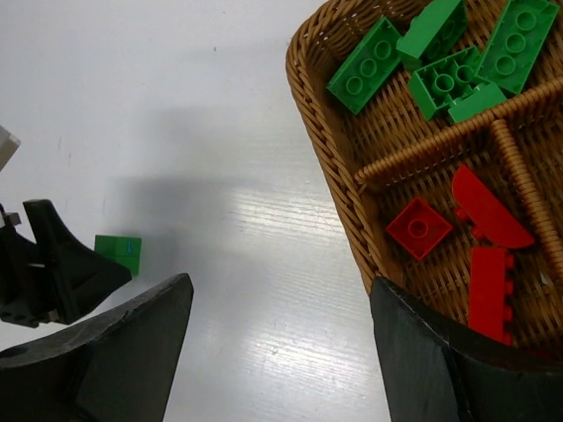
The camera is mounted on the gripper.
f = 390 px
<question>Using the wicker tray @ (x=533, y=148) as the anchor, which vertical direction in the image is the plain green lego @ (x=521, y=30)? Pick up or down.
[A] up
[B] down</question>
<answer>A</answer>
<question>gripper needs to line up with the wicker tray @ (x=533, y=148). which way should it move sideways, left or right?
[A] left
[B] right</question>
<answer>B</answer>
<question>is the claw on the right of the plain green lego @ (x=521, y=30)?
[A] No
[B] Yes</question>
<answer>A</answer>
<question>Determine whether a 10 inches forward translation of the gripper leaves the fingertips short of the point level with the wicker tray @ (x=533, y=148).
[A] No
[B] Yes</question>
<answer>A</answer>
